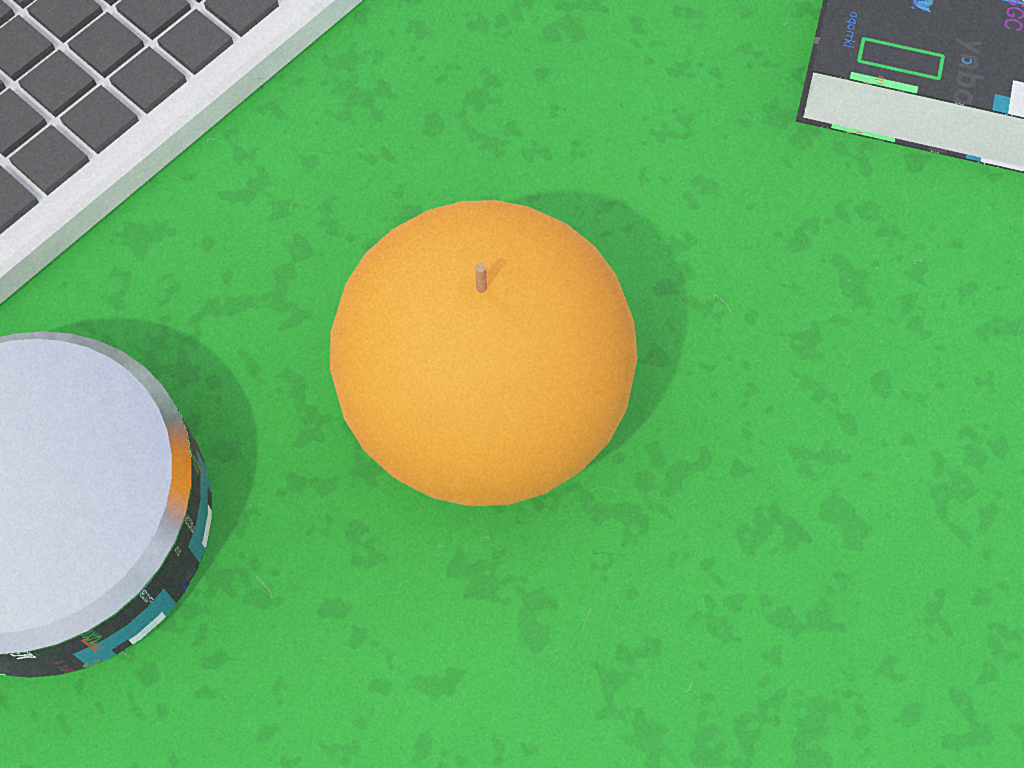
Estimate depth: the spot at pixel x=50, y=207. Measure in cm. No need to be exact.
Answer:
40 centimeters
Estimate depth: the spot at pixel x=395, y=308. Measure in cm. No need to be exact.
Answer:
33 centimeters
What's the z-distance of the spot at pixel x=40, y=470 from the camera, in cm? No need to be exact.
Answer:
34 centimeters
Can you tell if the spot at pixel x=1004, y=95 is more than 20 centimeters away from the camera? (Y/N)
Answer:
Y
